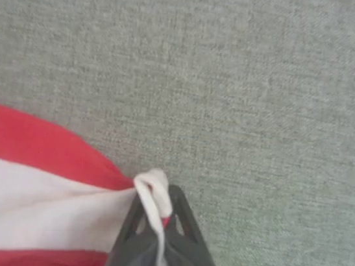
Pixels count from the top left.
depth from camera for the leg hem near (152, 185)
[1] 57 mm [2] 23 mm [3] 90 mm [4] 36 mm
3
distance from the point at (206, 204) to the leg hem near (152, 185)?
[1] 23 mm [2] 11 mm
1
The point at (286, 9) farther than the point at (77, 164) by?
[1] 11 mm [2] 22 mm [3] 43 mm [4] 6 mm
2
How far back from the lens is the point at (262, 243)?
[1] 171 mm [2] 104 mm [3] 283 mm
2
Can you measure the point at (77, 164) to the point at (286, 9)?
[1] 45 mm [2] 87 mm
2
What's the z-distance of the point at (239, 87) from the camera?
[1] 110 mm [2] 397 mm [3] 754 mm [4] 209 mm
1
